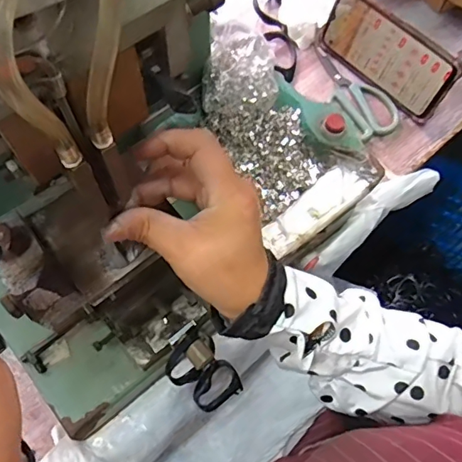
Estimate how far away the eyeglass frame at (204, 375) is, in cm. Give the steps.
Edge pixels: (178, 343), (223, 402)
Physical size parallel to the image plane ≈ 6.4 cm
Apparent size = √((223 − 178)² + (402 − 343)²) = 74 px
Focal length ≈ 490 px
Distance = focal length × physical size / apparent size = 490 × 6.4 / 74 = 42.4 cm
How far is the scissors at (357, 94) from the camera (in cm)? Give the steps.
Edge pixels: (316, 43), (379, 135)
Physical size parallel to the image plane ≈ 13.3 cm
Apparent size = √((379 − 316)² + (135 − 43)²) = 112 px
Distance = focal length × physical size / apparent size = 490 × 13.3 / 112 = 58.2 cm
